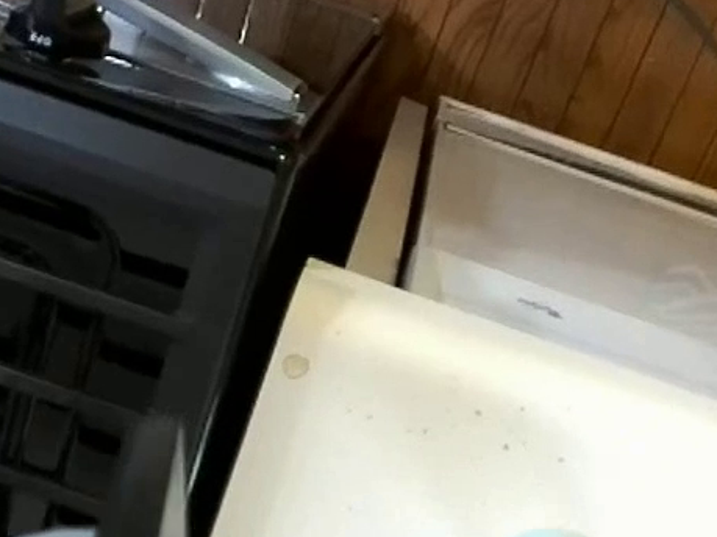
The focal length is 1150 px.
### How far is the surface at x=636, y=10 from me, looking through this camera? In inches, please.
54.5

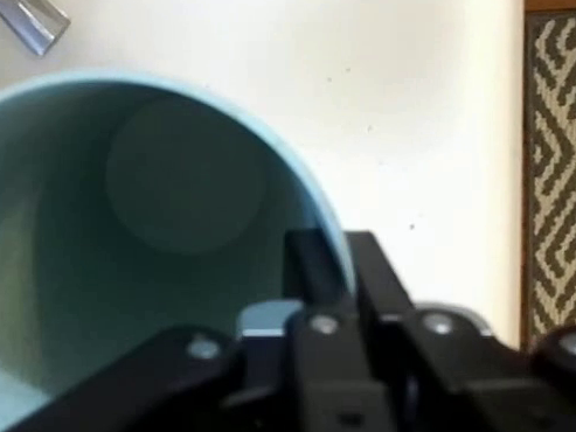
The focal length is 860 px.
### How far is the surface at x=119, y=322 from me, looking through this camera? In inches, please.
9.3

